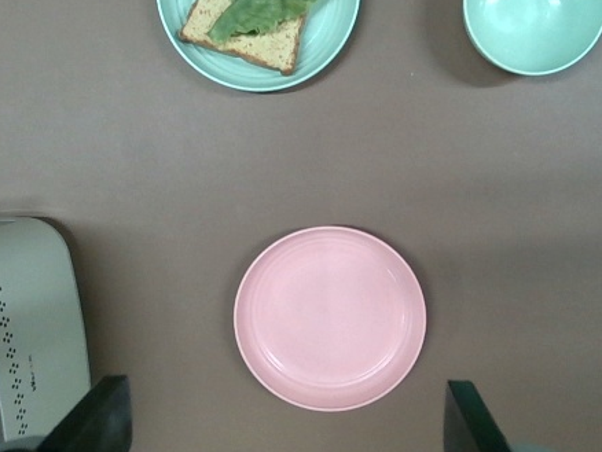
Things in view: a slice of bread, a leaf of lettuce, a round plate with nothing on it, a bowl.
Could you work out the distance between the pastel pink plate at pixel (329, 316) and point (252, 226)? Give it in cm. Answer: 12.7cm
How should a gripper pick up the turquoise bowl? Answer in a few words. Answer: Gently pinch its rim
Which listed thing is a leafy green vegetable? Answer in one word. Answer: Lettuce
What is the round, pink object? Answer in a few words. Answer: An empty plate
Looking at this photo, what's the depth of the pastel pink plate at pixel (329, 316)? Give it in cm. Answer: 57.4cm
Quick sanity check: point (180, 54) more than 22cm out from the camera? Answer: yep
